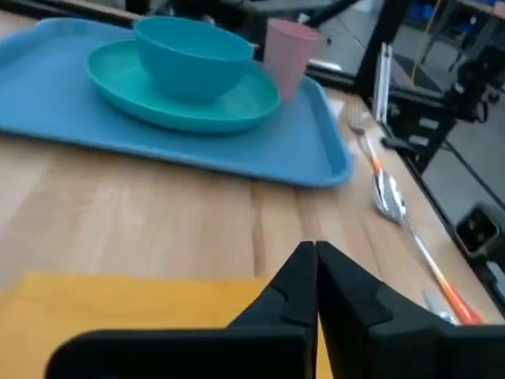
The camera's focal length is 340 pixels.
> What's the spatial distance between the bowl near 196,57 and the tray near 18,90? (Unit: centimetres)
The vector from the bowl near 196,57 to the tray near 18,90 has a length of 21.1 centimetres.
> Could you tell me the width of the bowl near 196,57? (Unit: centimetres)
The width of the bowl near 196,57 is 13.2 centimetres.
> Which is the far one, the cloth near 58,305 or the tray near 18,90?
Of the cloth near 58,305 and the tray near 18,90, the more distant from the viewpoint is the tray.
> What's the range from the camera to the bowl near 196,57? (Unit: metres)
The bowl near 196,57 is at a depth of 0.387 metres.
